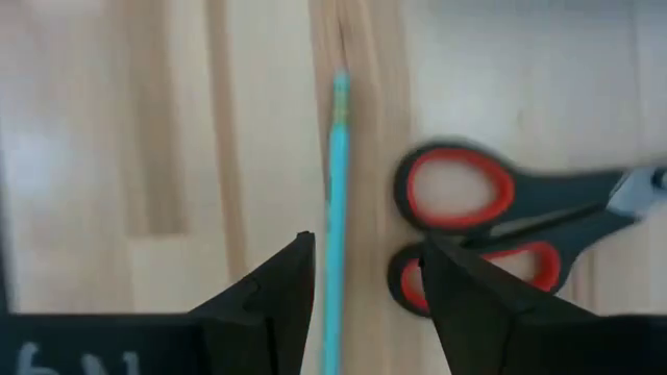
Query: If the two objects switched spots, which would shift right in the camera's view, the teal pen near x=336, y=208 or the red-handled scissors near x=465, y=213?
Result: the teal pen
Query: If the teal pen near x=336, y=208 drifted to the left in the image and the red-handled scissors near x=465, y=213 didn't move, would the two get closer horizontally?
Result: no
